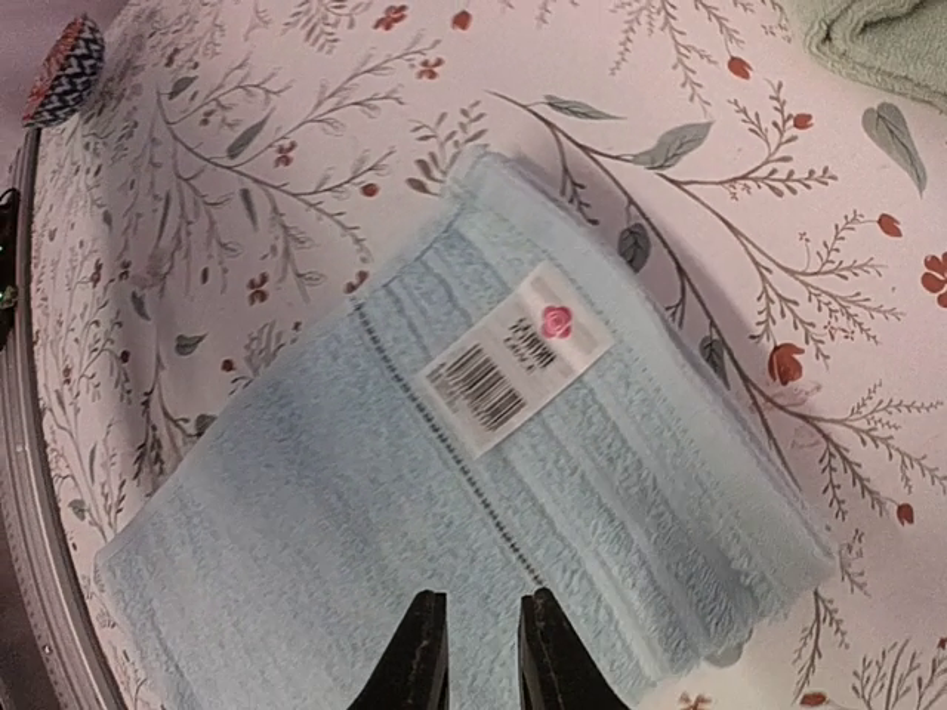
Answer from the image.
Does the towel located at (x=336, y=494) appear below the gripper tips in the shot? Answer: no
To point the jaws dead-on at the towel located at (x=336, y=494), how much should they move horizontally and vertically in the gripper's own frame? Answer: left: 4.8 cm and down: 2.6 cm
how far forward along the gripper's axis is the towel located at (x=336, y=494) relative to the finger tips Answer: about 6.4 cm
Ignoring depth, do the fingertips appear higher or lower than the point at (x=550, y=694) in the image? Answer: higher
